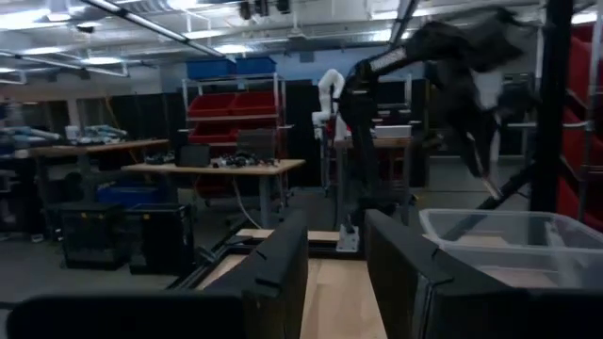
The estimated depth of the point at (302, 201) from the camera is 13.2 feet.
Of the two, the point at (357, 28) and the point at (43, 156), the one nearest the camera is the point at (43, 156).
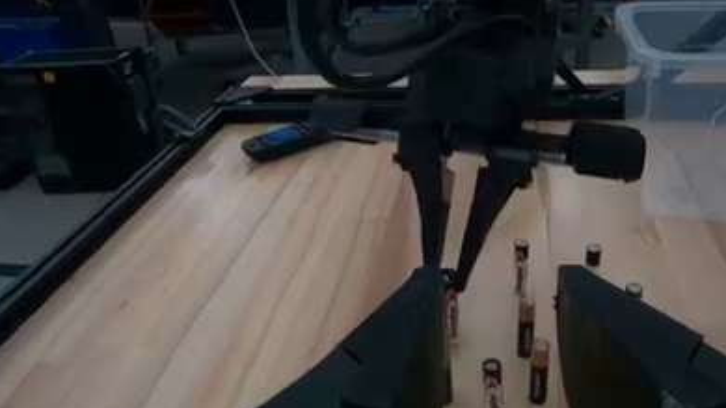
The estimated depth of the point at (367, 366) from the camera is 0.2 feet.
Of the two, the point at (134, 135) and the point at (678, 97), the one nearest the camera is the point at (678, 97).
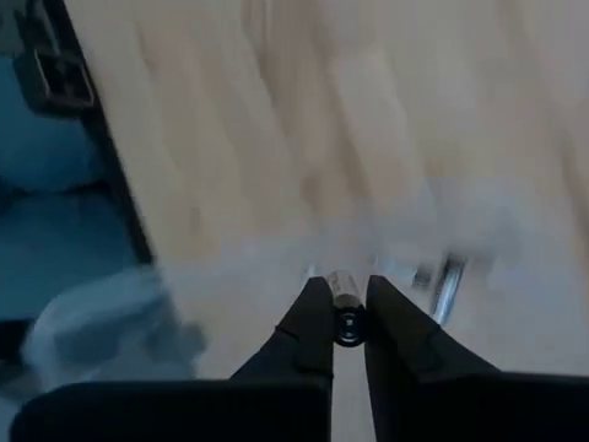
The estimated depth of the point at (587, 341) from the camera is 0.9 feet.
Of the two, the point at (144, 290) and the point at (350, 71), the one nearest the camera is the point at (350, 71).
